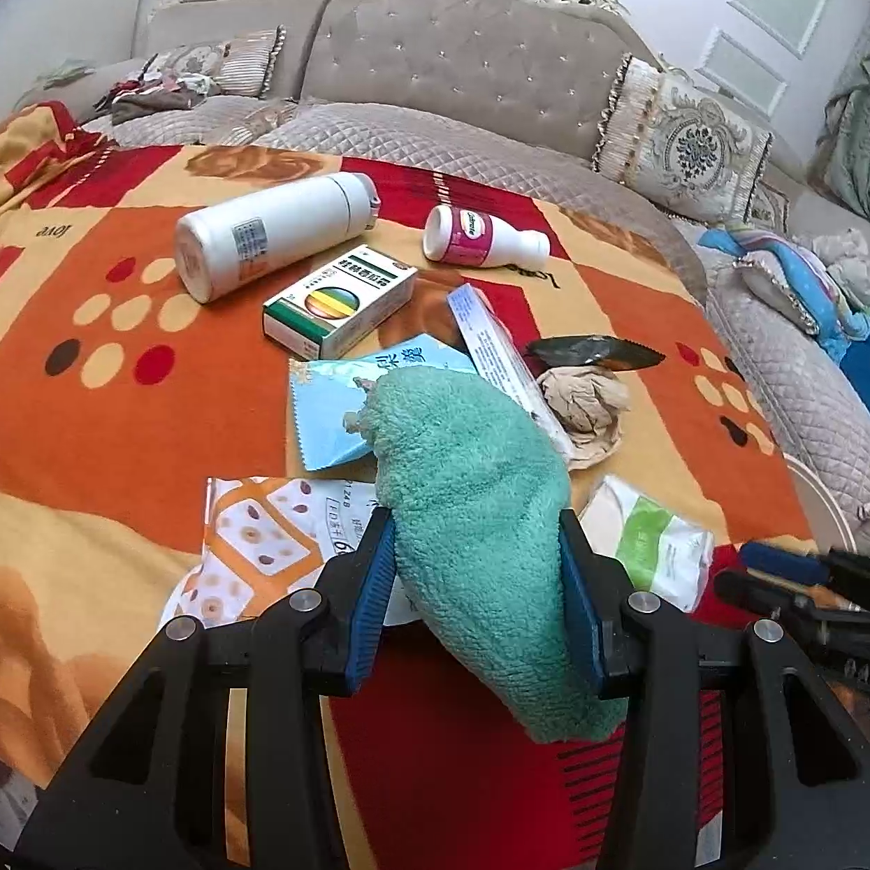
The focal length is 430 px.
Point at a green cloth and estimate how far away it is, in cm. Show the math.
Location: (472, 506)
Edges: (401, 582), (558, 538)
Size in pixels = sqrt((558 - 401)**2 + (582 - 538)**2) = 163 px
Physical size ~ 4.3 cm
Depth = focal length * physical size / size in pixels = 430 * 4.3 / 163 = 11.3 cm
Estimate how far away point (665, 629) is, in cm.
6.9
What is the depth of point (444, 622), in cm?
10.3
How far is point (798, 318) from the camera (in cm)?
90.5
